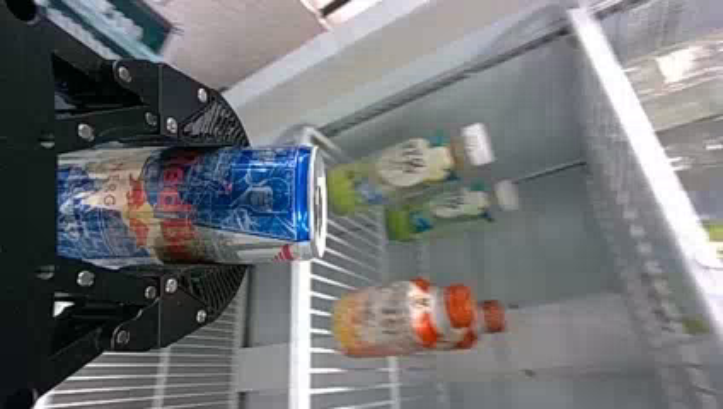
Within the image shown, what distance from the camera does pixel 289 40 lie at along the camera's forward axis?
118.9cm

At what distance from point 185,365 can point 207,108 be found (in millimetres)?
716

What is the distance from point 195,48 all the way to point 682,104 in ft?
4.228

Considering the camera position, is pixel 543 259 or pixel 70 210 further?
pixel 543 259

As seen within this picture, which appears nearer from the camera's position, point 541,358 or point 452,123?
point 452,123

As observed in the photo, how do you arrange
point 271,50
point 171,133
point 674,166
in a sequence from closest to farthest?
point 171,133 → point 674,166 → point 271,50

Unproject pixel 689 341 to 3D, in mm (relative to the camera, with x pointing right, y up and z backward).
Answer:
(274, -118, -312)

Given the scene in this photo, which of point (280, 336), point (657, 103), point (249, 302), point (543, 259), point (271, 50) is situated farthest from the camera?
point (271, 50)

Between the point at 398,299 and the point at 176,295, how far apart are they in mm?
223

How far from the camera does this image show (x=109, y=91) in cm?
11.6

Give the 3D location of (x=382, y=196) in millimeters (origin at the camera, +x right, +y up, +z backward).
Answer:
(16, 6, -390)

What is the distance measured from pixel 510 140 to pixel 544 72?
0.399 feet

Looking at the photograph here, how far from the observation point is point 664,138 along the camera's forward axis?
38.4cm

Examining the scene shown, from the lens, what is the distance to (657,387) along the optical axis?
1.444ft

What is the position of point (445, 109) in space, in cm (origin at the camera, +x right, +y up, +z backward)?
(9.0, 10.7, -42.7)

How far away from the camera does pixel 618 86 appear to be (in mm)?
246

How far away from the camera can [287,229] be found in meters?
0.144

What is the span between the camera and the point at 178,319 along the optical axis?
13.4 centimetres

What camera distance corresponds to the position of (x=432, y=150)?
0.356 m

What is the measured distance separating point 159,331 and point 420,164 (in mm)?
277

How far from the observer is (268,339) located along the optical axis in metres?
0.817

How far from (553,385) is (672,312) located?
0.759 feet

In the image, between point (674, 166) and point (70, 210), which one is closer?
point (70, 210)
